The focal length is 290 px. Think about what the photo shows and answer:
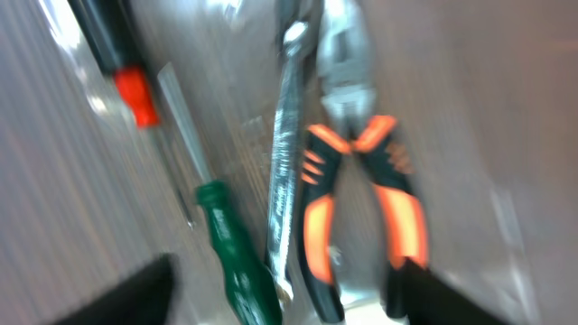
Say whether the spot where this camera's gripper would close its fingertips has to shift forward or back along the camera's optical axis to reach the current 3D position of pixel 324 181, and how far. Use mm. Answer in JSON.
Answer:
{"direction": "forward", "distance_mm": 20}

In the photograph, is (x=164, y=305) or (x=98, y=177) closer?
(x=164, y=305)

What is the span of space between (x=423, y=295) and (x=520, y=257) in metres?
0.10

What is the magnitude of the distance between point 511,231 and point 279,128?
0.12 meters

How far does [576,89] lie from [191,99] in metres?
0.16

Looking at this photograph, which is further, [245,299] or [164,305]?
[245,299]

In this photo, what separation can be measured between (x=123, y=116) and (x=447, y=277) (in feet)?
0.55

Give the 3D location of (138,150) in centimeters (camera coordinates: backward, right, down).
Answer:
(-13.4, -6.8, -0.5)

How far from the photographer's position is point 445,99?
12.4 centimetres

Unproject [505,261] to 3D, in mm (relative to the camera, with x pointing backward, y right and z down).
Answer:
(-136, 103, 47)

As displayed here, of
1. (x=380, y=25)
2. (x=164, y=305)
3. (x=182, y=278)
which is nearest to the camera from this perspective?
(x=164, y=305)

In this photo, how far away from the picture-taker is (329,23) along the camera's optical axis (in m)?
0.12

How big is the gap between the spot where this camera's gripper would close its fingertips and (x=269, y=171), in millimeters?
49

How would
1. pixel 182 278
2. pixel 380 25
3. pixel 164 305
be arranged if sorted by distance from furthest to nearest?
pixel 182 278 → pixel 380 25 → pixel 164 305

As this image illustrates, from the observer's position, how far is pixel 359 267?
0.457 ft

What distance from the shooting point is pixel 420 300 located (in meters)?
0.07

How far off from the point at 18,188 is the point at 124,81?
8.3 cm

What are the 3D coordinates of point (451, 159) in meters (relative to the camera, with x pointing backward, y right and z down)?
(-0.129, 0.073, -0.001)

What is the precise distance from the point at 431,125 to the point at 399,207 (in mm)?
41

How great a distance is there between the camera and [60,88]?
0.428 feet

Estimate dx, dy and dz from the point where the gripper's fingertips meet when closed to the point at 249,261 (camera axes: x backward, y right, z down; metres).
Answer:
(-0.030, -0.015, 0.008)

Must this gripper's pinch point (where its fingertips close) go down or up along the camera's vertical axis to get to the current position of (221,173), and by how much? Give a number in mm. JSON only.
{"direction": "up", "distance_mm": 29}

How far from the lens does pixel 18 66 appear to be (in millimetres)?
130

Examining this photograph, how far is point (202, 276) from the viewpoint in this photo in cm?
14.4

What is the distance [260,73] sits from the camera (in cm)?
12.6

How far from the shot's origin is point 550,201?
13.0 cm
